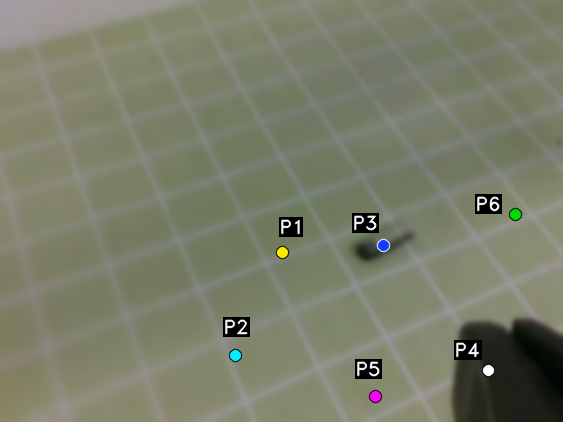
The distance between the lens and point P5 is 35.6cm.
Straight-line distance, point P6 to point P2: 21.8cm.
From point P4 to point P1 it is 31.2cm.
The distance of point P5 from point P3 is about 10.1cm.
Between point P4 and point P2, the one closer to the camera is point P4.
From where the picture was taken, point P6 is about 42.2cm away.
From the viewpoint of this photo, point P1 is 40.2cm away.
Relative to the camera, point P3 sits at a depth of 40.5cm.
